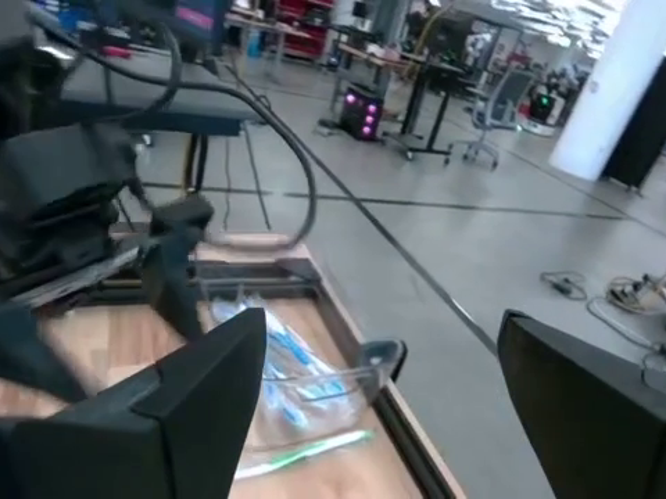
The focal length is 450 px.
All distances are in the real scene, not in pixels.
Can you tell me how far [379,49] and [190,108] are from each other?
432.6cm

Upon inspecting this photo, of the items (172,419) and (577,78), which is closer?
(172,419)

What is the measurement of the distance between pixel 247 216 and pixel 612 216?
391.5 cm

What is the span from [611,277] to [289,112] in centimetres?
360.2

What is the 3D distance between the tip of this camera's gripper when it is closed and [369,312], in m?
2.094

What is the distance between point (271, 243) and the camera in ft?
2.449

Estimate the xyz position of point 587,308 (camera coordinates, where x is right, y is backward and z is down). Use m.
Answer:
(1.591, -2.771, 0.368)

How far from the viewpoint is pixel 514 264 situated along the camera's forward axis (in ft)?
10.096

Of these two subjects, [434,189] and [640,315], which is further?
[434,189]

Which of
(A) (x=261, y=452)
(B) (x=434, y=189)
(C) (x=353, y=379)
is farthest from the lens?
(B) (x=434, y=189)

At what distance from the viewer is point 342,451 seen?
0.455m

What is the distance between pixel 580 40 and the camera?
519.1 centimetres

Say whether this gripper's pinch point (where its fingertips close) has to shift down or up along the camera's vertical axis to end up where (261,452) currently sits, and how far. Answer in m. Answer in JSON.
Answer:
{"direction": "down", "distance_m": 0.175}

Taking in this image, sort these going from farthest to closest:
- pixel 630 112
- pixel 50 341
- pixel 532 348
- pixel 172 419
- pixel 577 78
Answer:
pixel 577 78 → pixel 630 112 → pixel 50 341 → pixel 532 348 → pixel 172 419

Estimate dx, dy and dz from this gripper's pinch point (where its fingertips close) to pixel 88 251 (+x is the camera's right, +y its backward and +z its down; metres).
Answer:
(-0.151, -0.146, -0.018)

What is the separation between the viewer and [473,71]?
480.2 centimetres

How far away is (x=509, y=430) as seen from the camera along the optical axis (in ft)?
5.591

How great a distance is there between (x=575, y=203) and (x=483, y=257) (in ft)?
7.822

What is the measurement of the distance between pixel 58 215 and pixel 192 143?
1199mm

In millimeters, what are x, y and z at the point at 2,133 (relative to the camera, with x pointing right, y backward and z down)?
(-179, -245, -63)

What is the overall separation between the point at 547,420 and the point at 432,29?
482.7 centimetres

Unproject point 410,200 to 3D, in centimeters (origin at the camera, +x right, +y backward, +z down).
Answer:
(63.3, -369.7, -40.4)

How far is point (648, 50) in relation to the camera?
175.11 inches

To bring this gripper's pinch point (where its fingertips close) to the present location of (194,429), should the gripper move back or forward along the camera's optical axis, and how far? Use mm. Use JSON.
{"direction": "back", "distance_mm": 41}

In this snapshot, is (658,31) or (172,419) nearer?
(172,419)

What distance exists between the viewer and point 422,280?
2.586m

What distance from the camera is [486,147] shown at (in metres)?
5.470
